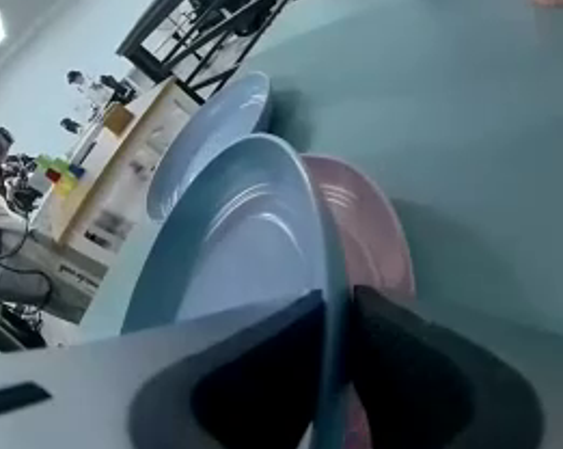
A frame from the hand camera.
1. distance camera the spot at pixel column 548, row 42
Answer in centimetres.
Roughly 17 cm from the viewpoint.
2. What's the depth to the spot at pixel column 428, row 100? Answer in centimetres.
Estimated at 24 cm.
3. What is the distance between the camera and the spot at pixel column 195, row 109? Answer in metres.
Around 1.40 m.
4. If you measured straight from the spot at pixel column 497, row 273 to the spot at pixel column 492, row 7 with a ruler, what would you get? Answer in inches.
About 10 in apart.
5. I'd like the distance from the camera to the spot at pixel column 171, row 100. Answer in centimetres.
The camera is 131 cm from the spot at pixel column 171, row 100.
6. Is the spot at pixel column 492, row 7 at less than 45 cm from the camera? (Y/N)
Y
